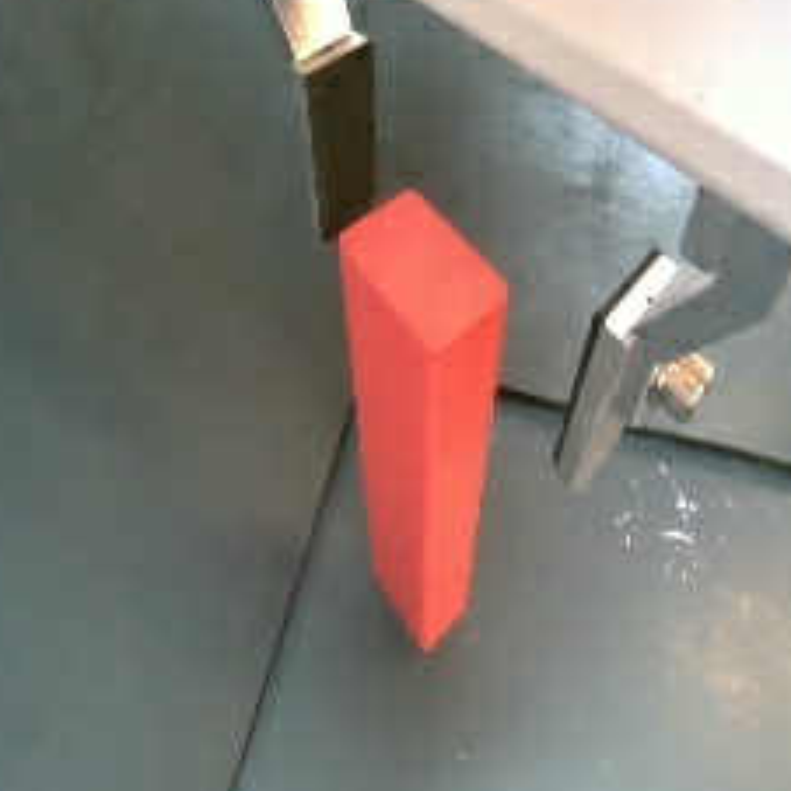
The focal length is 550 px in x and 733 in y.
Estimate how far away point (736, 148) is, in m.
0.062
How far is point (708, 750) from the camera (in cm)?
22.8
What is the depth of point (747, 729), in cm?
23.1
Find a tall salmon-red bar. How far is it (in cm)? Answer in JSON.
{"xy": [428, 313], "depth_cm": 13.1}
